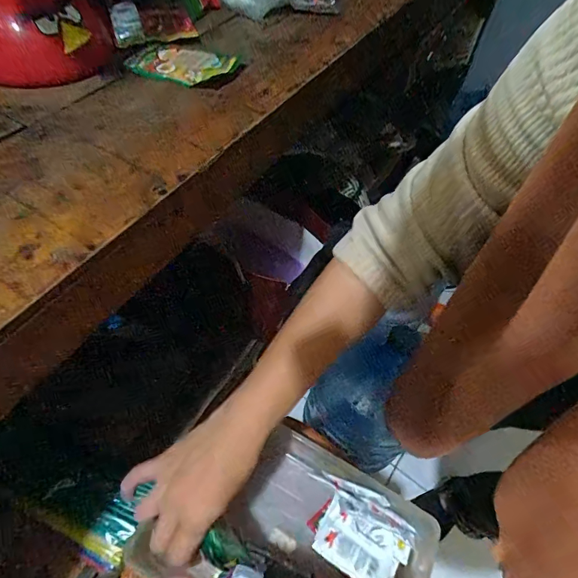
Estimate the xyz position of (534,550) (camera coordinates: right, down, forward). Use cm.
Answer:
(24.0, 25.7, 39.1)

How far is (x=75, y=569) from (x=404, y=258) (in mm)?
550

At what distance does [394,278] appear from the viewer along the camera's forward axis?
1.117 feet

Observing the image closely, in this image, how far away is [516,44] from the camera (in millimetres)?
1391

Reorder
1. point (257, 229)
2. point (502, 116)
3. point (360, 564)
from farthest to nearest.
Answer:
point (257, 229) > point (360, 564) > point (502, 116)

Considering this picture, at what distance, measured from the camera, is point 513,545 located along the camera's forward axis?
42.3 centimetres

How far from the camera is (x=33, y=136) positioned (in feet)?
1.048

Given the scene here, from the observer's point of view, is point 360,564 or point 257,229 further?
point 257,229

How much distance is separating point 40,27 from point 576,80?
0.402 m

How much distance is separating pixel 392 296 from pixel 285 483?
298 millimetres

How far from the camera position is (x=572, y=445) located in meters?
0.306

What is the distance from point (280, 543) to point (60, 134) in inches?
18.74

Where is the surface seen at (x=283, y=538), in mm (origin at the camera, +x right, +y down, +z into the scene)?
(-7, 291, 467)

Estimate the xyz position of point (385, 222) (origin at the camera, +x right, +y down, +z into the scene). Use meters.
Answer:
(0.082, -0.057, 0.342)

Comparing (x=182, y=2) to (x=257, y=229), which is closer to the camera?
(x=182, y=2)

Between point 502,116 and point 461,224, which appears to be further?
point 461,224

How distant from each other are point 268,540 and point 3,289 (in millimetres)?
399

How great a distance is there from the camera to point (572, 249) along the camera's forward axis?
207 mm

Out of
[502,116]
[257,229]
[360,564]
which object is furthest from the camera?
[257,229]

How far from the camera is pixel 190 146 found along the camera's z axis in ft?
1.067

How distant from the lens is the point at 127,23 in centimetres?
40.7

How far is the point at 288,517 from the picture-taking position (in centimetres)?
48.0

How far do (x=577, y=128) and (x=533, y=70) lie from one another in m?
0.054
